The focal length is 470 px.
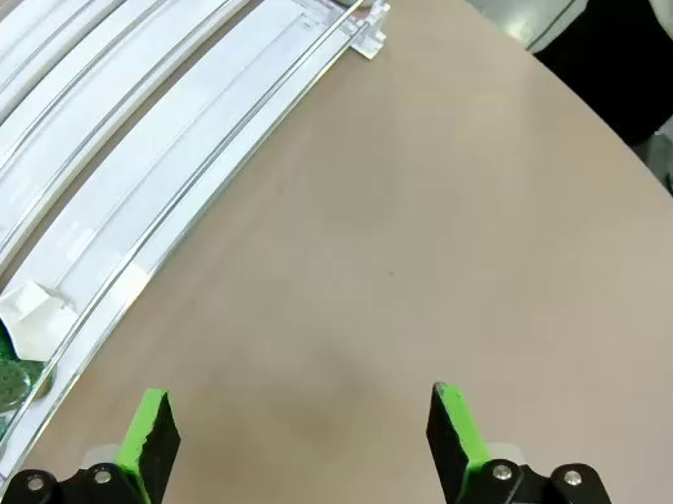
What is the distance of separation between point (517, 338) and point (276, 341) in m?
0.153

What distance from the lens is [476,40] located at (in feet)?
1.057

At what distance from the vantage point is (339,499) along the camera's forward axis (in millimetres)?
241

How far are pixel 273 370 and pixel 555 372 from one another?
0.611ft

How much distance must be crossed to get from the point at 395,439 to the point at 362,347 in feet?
0.189

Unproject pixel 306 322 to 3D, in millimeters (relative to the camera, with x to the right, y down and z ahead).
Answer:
(-16, 39, 256)

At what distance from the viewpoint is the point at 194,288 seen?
24.6 cm

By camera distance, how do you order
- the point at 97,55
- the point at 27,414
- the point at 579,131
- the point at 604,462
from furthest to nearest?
the point at 579,131 → the point at 604,462 → the point at 97,55 → the point at 27,414

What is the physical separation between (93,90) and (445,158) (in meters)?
0.228

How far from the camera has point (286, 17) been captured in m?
0.285

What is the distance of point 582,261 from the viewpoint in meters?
0.306

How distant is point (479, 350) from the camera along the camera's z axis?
10.86 inches

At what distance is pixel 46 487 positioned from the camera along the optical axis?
0.257 ft

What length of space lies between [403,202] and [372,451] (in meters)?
0.149

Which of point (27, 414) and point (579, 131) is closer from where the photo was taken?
point (27, 414)

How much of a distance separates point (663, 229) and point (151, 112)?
40.4 cm

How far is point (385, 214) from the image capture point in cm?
27.9

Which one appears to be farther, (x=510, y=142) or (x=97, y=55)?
(x=510, y=142)

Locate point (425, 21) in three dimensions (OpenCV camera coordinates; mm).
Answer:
(67, -171, 315)

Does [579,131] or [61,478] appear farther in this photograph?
[579,131]

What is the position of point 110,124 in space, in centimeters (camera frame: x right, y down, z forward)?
(-13.3, -7.6, 24.7)

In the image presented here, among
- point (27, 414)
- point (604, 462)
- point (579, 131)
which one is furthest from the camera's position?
point (579, 131)

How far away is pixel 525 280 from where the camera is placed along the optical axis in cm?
29.2
